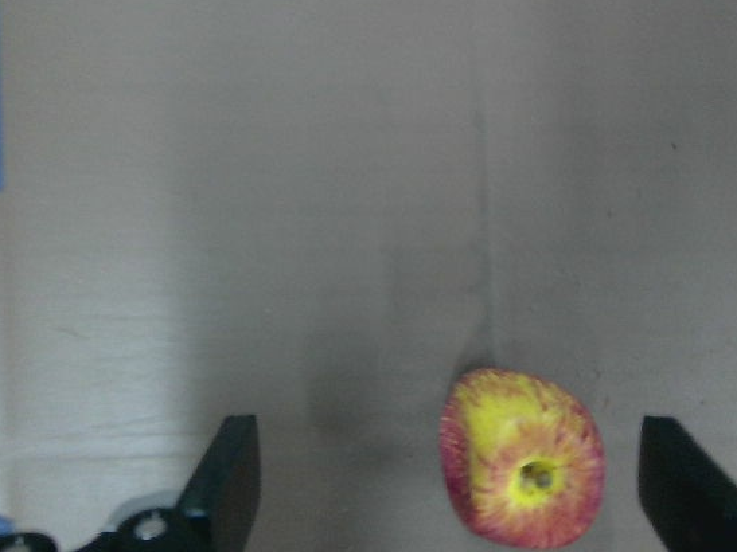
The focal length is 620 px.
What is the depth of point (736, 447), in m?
0.329
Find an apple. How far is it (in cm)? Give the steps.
Location: (522, 451)
Edges: (441, 452), (604, 466)
Size in pixels = √((604 - 441)² + (466 - 452)²) = 164 px
Actual size ≈ 7.2 cm
Distance from the camera = focal length · actual size / size in pixels = 620 · 7.2 / 164 = 27.2 cm
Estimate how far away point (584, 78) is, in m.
0.333
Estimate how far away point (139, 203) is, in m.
0.318
